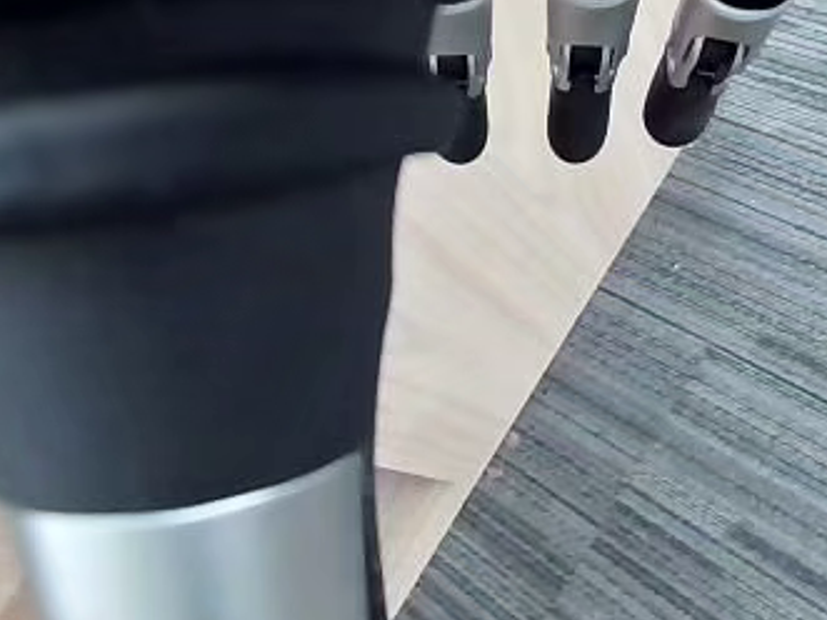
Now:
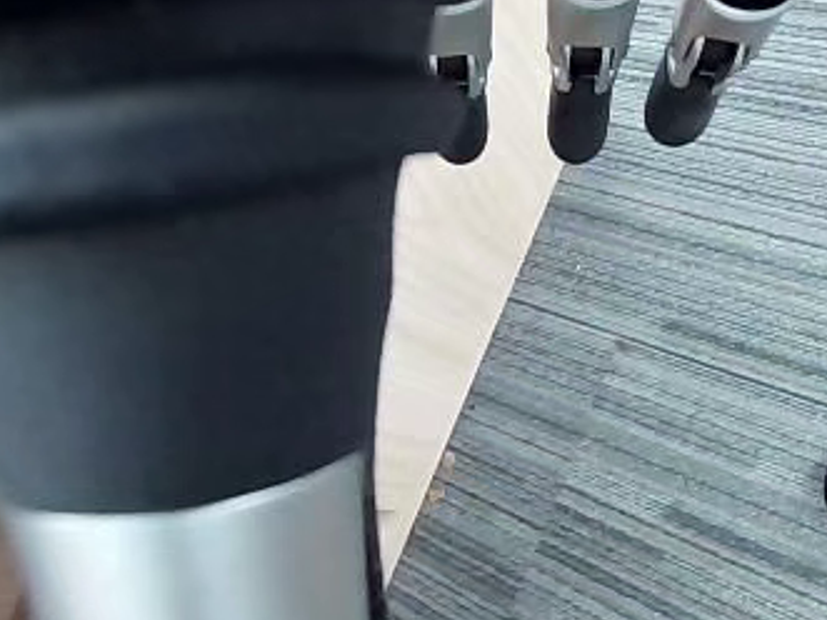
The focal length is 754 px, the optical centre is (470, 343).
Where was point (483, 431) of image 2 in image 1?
[552, 417]
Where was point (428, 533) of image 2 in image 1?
[481, 510]
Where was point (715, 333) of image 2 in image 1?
[813, 357]
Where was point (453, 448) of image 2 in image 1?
[519, 430]
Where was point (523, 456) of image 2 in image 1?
[591, 449]
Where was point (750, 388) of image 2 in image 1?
out of view
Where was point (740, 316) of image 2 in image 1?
out of view
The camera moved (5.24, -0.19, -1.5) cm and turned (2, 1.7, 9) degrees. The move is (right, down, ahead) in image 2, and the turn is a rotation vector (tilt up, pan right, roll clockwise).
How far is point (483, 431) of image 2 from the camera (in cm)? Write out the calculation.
In image 1: (552, 417)
Lens distortion: small
Corrected for the turn = (552, 417) rotated by (-2, -1.7, -9) degrees = (542, 431)
Parallax in x = 542 - 483 = 59 px
Pixels from centre = 542 - 470 = 72 px
Depth = (focal length * move right - pixels from centre * move ahead) / parallax = (754 * 5.24 - 72 * (-1.5)) / 59 = (3950.96 - (-108)) / 59 = 4058.96 / 59 = 68.8 cm
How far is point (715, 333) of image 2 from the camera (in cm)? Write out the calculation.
In image 1: (813, 357)
Lens distortion: small
Corrected for the turn = (813, 357) rotated by (-2, -1.7, -9) degrees = (786, 331)
Parallax in x = 786 - 715 = 71 px
Pixels from centre = 786 - 470 = 316 px
Depth = (focal length * move right - pixels from centre * move ahead) / parallax = (754 * 5.24 - 316 * (-1.5)) / 71 = (3950.96 - (-474)) / 71 = 4424.96 / 71 = 62.3 cm
